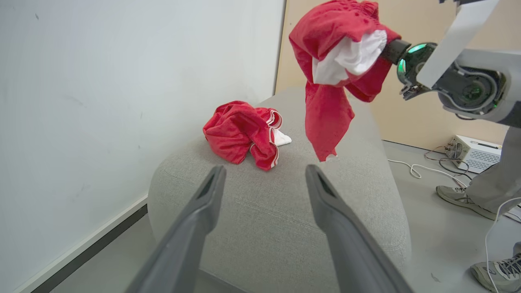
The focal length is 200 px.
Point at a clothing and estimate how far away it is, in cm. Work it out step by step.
Pixel: (239, 128)
Opposite edges: (235, 163), (249, 104)
Span in pixels = √((249 − 235)² + (163 − 104)²) = 61 px
Physical span ≈ 12.6 cm
Distance = focal length × physical span ÷ span in pixels = 200 × 12.6 ÷ 61 = 41.3 cm
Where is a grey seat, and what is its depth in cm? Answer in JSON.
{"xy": [266, 255], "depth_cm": 35.3}
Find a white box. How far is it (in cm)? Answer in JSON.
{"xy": [476, 151], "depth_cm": 109.1}
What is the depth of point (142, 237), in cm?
63.6
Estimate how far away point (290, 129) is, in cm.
55.9
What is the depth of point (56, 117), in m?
0.406
